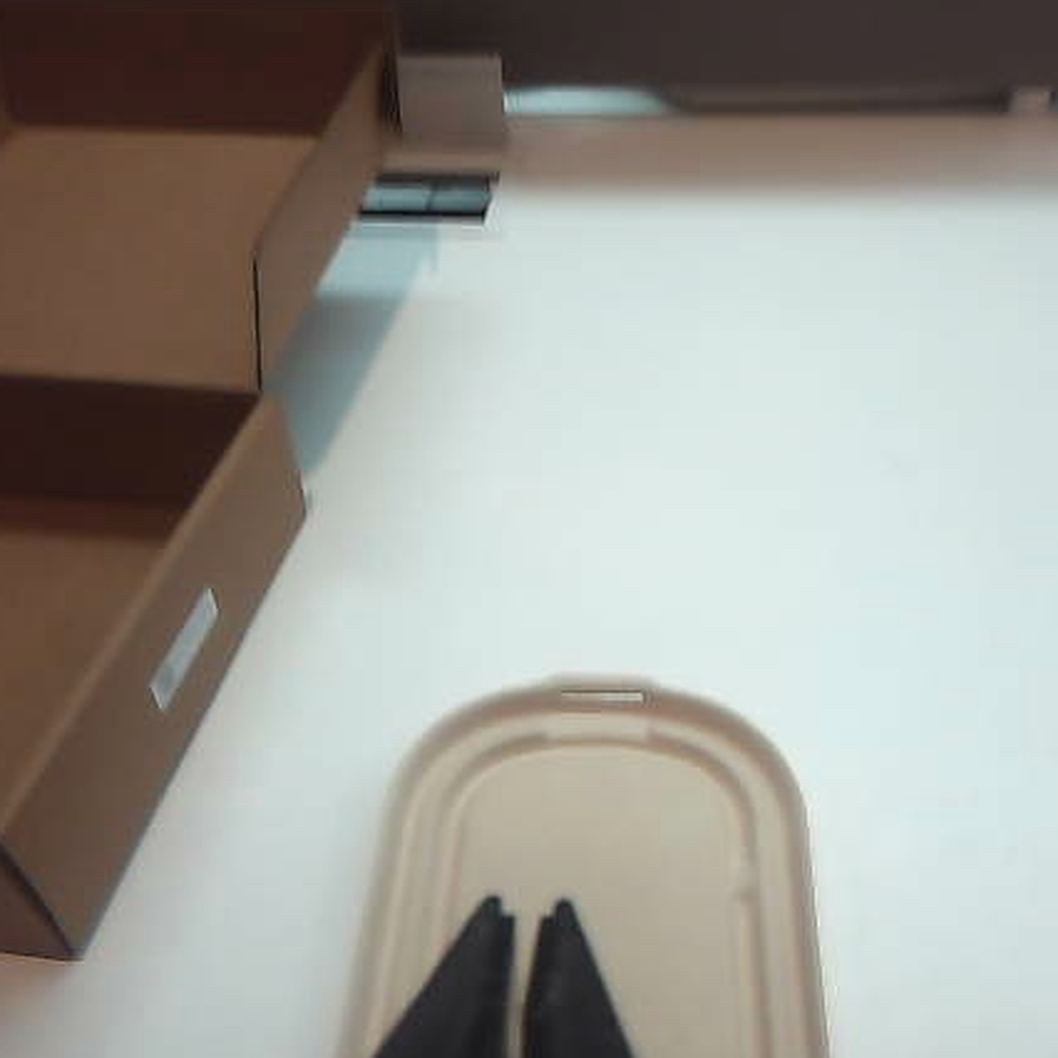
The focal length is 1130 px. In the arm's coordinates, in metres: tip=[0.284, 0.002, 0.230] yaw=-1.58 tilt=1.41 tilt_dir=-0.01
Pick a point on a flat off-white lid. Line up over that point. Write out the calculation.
Flat off-white lid: pixel (599, 895)
Going straight down, the gripper lands: below the picture
Offset right in the picture ≈ -0.007 m
Offset up in the picture ≈ 0.125 m
Picture right, in the arm's axes = (cos(yaw), sin(yaw)) = (cos(-1.58), sin(-1.58)) = (-0.009, -1.000)
Picture up, in the arm's axes = (-sin(yaw), cos(yaw)) = (1.000, -0.009)
Move = offset right * picture right + offset up * picture up = -0.007 * (-0.009, -1.000) + 0.125 * (1.000, -0.009) = (0.125, 0.006) m
Goal = tip + move = (0.284, 0.002) + (0.125, 0.006) = (0.409, 0.008) m
Distance to move = sqrt(0.125^2 + 0.006^2) = 0.125 m
Lined up before moving (within 0.02 m)? 0.125 >= 0.02, so no
